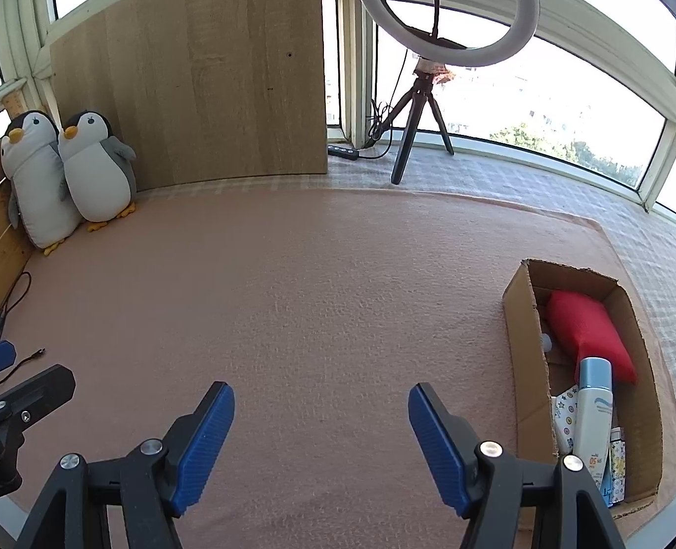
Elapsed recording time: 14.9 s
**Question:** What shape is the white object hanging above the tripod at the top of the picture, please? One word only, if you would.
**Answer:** Ring

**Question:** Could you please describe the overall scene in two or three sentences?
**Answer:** A pinkish-brown mat covers most of the floor in a bright room with large windows, and black gripper arms with blue pads reach in from the bottom edge. Two penguin plush toys lean together near a wooden panel, and an open cardboard box holding several items sits to one side. A tripod and a white ring stand near the windows.

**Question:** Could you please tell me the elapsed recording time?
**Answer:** The elapsed recording time is 14.9 s.

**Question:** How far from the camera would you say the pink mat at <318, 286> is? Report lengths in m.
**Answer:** 0.324

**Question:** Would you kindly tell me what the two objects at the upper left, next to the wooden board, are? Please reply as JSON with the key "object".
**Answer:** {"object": "penguin plush toys"}

